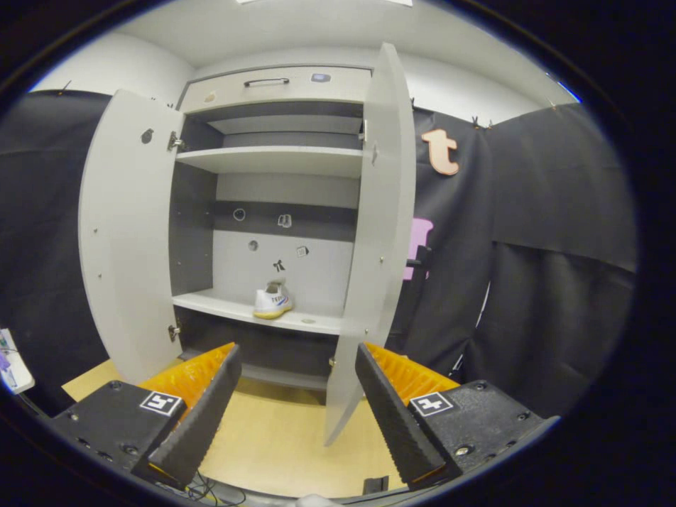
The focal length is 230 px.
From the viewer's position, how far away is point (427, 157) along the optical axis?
96.6 centimetres

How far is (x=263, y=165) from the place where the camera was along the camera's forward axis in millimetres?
576

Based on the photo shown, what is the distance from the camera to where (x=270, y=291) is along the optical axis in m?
0.588

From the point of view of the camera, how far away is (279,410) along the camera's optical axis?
50.1 centimetres

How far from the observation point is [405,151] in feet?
0.672

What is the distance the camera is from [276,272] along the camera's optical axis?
30.24 inches

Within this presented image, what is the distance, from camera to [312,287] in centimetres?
77.7

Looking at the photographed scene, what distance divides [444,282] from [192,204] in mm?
1133

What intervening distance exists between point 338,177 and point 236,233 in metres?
0.418

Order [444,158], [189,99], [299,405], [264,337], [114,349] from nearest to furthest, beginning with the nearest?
[114,349] < [189,99] < [299,405] < [264,337] < [444,158]

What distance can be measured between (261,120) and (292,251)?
1.647 feet

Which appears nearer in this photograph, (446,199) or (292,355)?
(292,355)

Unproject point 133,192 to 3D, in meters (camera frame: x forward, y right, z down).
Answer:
(0.316, -0.418, -0.156)

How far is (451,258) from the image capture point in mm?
1034

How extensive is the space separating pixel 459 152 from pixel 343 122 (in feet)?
2.450

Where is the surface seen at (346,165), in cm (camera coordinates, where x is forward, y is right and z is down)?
(54.1, 2.8, -25.3)

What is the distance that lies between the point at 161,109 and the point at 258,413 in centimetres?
95.8

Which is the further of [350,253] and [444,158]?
[444,158]

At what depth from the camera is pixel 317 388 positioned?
19.90 inches

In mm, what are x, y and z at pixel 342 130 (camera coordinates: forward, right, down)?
(645, 34, -453)

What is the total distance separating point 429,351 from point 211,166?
1.420 metres

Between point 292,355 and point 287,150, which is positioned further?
point 292,355

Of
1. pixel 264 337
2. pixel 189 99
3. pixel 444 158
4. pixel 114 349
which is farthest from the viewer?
pixel 444 158
